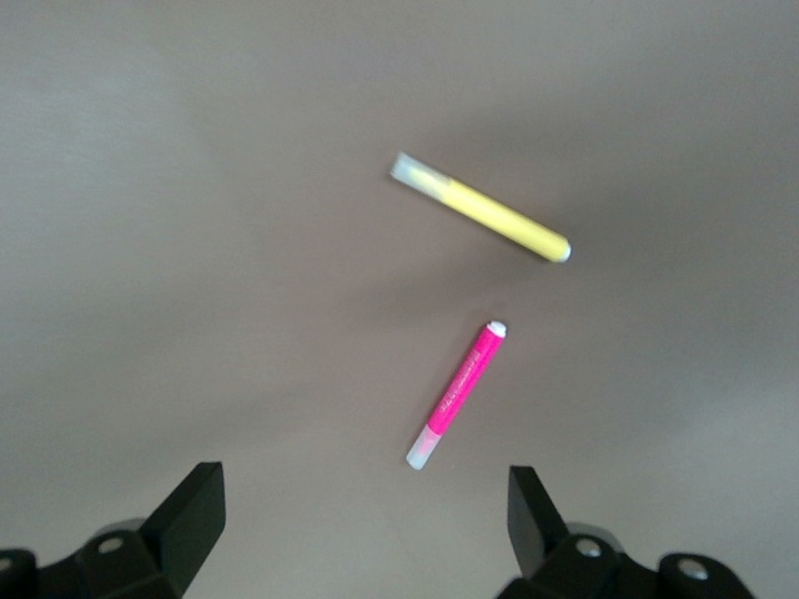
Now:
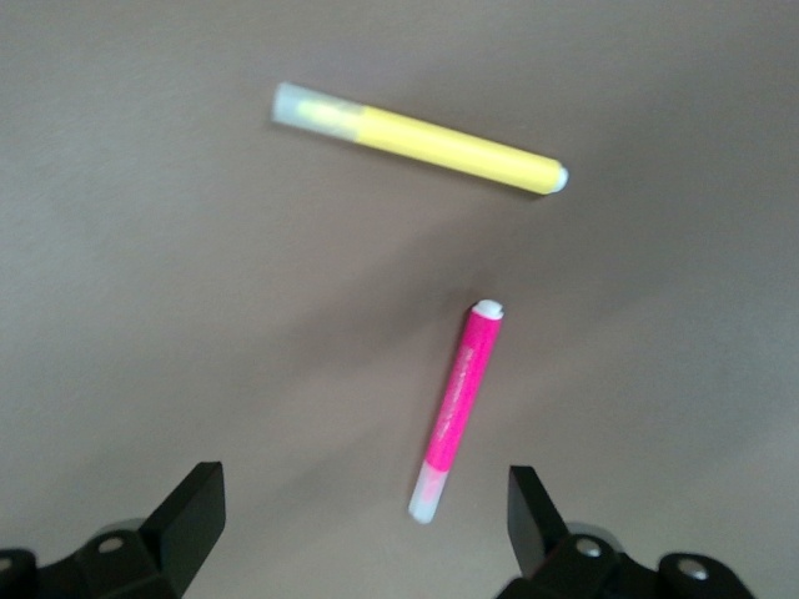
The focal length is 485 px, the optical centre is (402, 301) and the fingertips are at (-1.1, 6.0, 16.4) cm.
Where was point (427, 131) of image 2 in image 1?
[488, 205]
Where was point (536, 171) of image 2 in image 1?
[552, 245]
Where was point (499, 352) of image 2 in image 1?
[497, 359]
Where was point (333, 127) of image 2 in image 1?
[428, 189]
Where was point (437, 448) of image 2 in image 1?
[438, 417]
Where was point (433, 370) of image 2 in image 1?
[449, 361]
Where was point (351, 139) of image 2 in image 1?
[438, 199]
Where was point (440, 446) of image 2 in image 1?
[440, 416]
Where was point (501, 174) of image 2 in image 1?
[528, 242]
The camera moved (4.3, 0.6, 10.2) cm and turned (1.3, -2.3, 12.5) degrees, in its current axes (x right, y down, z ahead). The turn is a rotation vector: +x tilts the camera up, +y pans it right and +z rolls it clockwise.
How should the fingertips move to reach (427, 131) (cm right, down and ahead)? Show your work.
In image 1: (488, 205)
Lens distortion: small
Corrected for the turn = (488, 205) rotated by (-1.3, 2.3, -12.5) degrees = (486, 197)
Parallax in y = 197 - 131 = 66 px
Pixels from centre = 197 - 301 = -104 px
Depth = (focal length × move down - pixels from centre × move ahead) / parallax = (485 × 0.6 - (-104) × 10.2) / 66 = (291 - (-1060.8)) / 66 = 1351.8 / 66 = 20.5 cm
Right of the camera = (x - centre x) × depth / focal length = (427 - 402) × 20.5 / 485 = 1.1 cm
Down from the camera = (y - centre y) × depth / focal length = (131 - 301) × 20.5 / 485 = -7.2 cm
Offset = (right, down, depth) - fingertips = (1.1, -7.2, 20.5) - (-1.1, 6.0, 16.4) = (2.2, -13.2, 4.1) cm
Between the fingers? no
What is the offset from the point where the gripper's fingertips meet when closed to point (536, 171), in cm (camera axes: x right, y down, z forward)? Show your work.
In image 1: (552, 245)
Lens distortion: small
Corrected for the turn = (552, 245) rotated by (-1.3, 2.3, -12.5) degrees = (558, 222)
Parallax in y = 222 - 171 = 51 px
Pixels from centre = 222 - 301 = -79 px
Depth = (focal length × move down - pixels from centre × move ahead) / parallax = (485 × 0.6 - (-79) × 10.2) / 51 = (291 - (-805.8)) / 51 = 1096.8 / 51 = 21.5 cm
Right of the camera = (x - centre x) × depth / focal length = (536 - 402) × 21.5 / 485 = 5.9 cm
Down from the camera = (y - centre y) × depth / focal length = (171 - 301) × 21.5 / 485 = -5.8 cm
Offset = (right, down, depth) - fingertips = (5.9, -5.8, 21.5) - (-1.1, 6.0, 16.4) = (7.0, -11.8, 5.1) cm
Between the fingers? no
